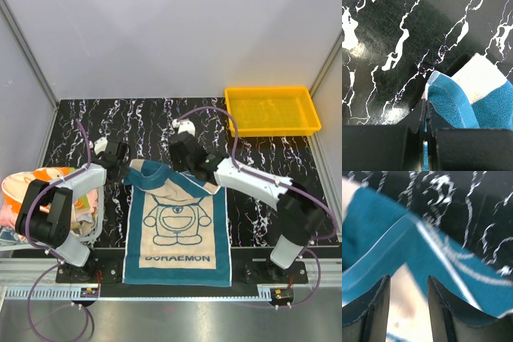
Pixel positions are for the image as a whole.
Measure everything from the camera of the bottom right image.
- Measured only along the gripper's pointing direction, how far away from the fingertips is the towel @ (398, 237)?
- In the pointing direction, the distance still to close between the jaws and the towel @ (398, 237) is 4.0 in.
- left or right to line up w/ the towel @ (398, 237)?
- For alignment with the towel @ (398, 237), the direction of travel is left.
